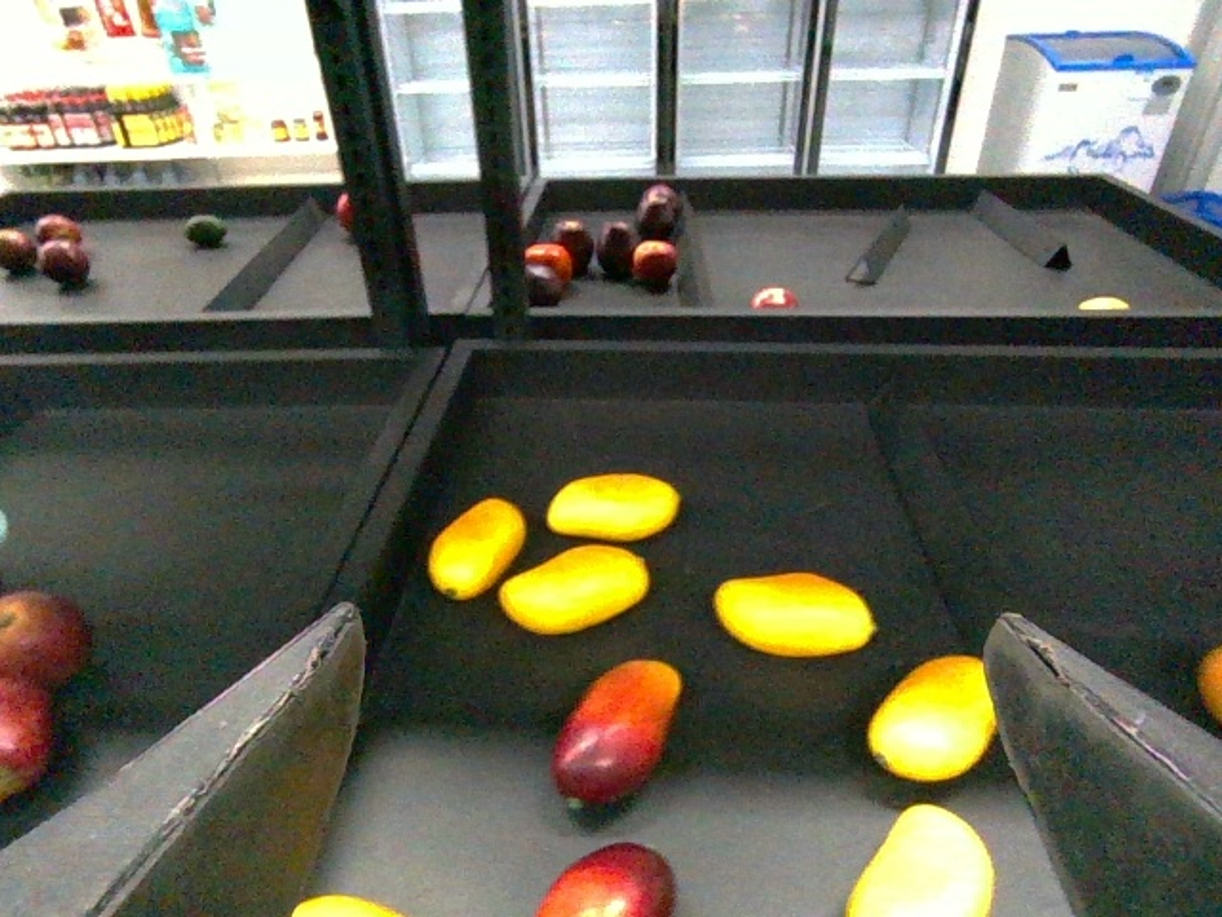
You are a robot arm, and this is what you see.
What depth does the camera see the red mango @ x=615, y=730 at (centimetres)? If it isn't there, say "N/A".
50.6
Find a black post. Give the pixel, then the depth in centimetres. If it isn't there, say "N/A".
x=365, y=172, 82.4cm
